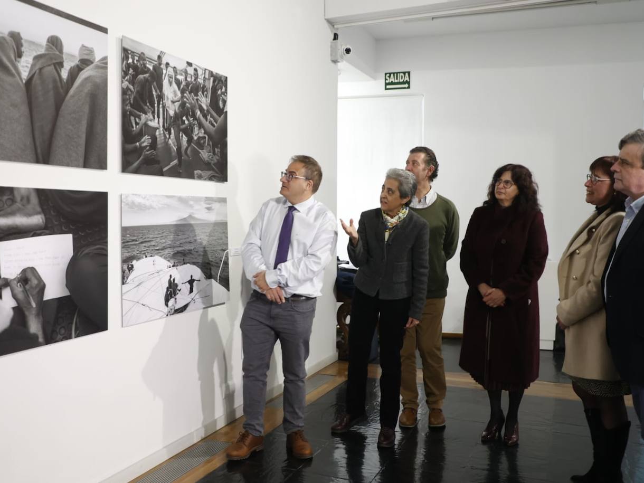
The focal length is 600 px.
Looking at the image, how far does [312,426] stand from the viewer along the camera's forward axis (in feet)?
12.4

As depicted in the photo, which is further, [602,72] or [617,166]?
[602,72]

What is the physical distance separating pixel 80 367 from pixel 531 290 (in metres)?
2.38

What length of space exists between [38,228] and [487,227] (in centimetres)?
234

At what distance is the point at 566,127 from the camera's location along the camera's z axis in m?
6.40

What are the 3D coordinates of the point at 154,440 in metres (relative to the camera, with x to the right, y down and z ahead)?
(-0.87, 1.04, 3.12)

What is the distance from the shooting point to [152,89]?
3041 millimetres

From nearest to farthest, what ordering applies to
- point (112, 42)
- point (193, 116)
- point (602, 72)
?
point (112, 42)
point (193, 116)
point (602, 72)

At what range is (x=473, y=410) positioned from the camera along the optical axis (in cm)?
411

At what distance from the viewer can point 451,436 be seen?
142 inches

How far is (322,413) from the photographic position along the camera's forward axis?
4.02 m

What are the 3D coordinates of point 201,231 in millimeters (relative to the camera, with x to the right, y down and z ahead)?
(-692, -58, 3448)

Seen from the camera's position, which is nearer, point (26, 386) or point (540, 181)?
point (26, 386)

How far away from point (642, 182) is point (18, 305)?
2425mm

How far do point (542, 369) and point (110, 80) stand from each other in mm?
4328

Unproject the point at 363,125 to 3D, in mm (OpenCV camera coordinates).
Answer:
(497, -1372, 7126)

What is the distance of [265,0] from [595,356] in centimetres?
307

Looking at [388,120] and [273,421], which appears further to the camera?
[388,120]

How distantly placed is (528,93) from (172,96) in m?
4.57

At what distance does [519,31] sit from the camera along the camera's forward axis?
650 centimetres

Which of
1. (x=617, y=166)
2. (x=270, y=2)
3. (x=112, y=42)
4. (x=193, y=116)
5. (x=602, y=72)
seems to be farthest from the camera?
(x=602, y=72)

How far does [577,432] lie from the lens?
3.70 metres

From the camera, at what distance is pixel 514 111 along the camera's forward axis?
656cm
